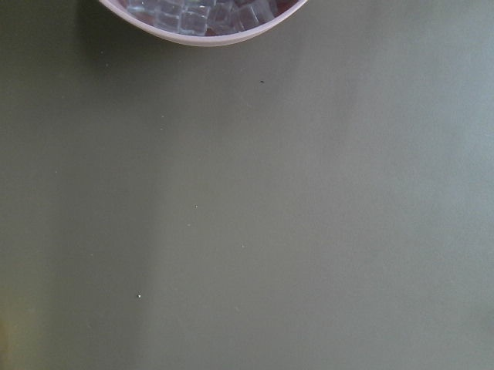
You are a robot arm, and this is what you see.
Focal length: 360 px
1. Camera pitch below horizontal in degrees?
about 83°
